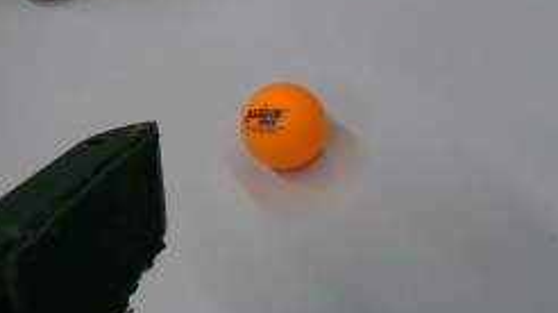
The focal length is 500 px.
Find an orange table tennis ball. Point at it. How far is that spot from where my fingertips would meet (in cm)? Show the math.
Where the fingertips would meet: at (392, 130), depth: about 11.2 cm
Orange table tennis ball: at (282, 116), depth: about 21.4 cm
Forward = object depth - fingertip depth = 21.4 - 11.2 = 10.2 cm
Right of the fingertips: about -3.9 cm
Down from the fingertips: about 0.0 cm
Straight-line distance = sqrt(forward^2 + right^2 + down^2) = sqrt(10.2^2 + (-3.9)^2 + 0.0^2) = 10.9 cm
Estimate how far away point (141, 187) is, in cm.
8.0
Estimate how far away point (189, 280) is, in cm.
20.5
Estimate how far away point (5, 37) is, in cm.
32.9
